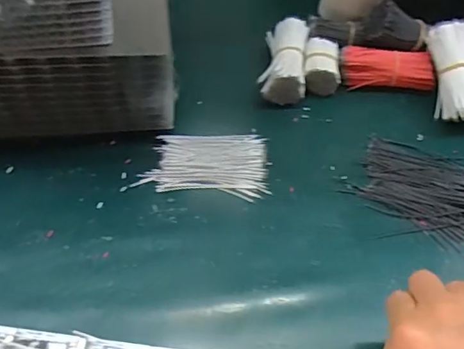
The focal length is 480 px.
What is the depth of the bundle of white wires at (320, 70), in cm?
47.0
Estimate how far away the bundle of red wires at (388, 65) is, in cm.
46.9
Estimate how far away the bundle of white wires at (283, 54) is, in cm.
46.5
